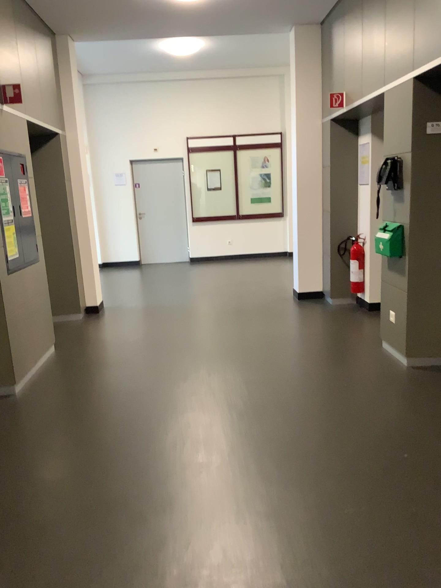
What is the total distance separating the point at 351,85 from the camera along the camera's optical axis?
173 inches

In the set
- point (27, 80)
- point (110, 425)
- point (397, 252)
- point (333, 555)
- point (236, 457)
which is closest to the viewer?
point (333, 555)

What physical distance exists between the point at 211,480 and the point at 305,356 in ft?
6.26

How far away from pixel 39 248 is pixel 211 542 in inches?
118

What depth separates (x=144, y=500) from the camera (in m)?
2.30

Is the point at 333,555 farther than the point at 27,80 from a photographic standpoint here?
No

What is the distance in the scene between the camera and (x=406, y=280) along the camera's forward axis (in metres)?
3.57

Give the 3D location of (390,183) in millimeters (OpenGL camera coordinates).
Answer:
(1276, 819, -3688)

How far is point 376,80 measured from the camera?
12.5ft

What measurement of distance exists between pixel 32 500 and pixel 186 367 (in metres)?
1.78

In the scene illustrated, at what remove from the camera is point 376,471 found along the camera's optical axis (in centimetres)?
245

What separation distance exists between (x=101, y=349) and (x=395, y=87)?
10.7 feet

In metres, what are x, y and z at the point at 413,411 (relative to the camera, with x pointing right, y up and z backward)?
(1.19, -0.74, -3.04)

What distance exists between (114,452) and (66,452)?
0.28 metres

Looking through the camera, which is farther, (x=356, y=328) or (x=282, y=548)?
(x=356, y=328)

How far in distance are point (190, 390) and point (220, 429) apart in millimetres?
633

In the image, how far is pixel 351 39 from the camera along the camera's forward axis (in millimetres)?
4395

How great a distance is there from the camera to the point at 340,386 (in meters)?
3.48

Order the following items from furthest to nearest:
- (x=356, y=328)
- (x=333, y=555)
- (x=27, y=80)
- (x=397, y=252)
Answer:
(x=356, y=328) > (x=27, y=80) > (x=397, y=252) > (x=333, y=555)

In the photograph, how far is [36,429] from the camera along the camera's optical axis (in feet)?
10.0

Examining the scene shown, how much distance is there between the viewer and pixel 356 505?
86.7 inches

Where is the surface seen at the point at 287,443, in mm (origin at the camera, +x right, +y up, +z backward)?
(369, -848, -2742)

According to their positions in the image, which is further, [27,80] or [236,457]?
[27,80]
